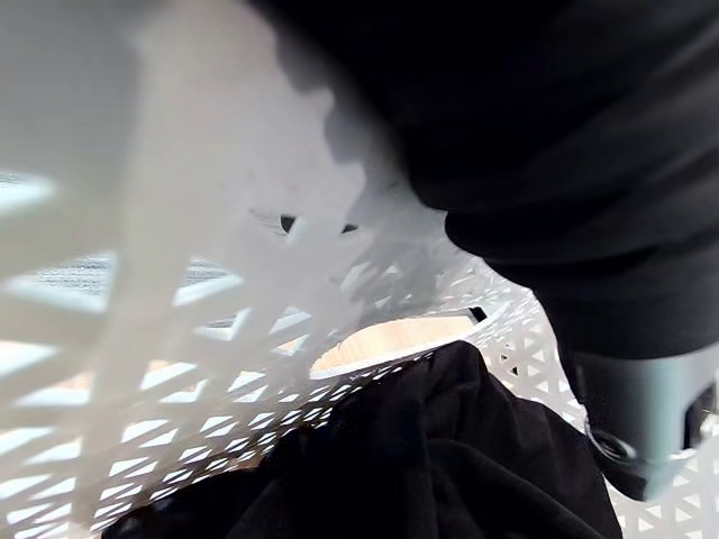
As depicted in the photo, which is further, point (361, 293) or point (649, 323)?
point (361, 293)

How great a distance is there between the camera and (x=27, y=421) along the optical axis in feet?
0.203

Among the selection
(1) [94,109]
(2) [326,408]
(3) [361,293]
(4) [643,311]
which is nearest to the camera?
(1) [94,109]

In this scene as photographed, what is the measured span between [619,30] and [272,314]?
7.0 cm

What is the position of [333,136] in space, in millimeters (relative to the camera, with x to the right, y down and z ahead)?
(-5, -21, 49)

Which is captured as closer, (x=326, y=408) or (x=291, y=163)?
(x=291, y=163)

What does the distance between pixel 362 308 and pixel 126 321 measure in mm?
56

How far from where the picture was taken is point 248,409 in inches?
4.22

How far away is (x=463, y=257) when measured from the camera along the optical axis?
0.099 metres

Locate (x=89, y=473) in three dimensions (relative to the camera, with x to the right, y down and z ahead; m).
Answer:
(-0.073, 0.051, 0.089)

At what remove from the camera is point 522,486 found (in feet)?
0.425

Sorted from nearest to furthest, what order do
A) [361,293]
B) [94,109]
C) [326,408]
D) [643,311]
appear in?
[94,109] → [643,311] → [361,293] → [326,408]

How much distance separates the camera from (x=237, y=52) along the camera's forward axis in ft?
0.114

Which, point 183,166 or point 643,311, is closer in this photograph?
point 183,166

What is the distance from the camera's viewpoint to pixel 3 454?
64mm

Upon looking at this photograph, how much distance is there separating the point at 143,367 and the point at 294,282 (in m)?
0.032

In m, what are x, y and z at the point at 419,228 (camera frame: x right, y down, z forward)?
(0.012, -0.012, 0.077)

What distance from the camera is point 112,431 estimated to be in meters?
0.078

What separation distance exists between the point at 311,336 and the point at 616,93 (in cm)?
7.8

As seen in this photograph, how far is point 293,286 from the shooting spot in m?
0.072

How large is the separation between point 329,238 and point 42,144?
0.041 meters

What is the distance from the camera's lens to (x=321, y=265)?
71 millimetres
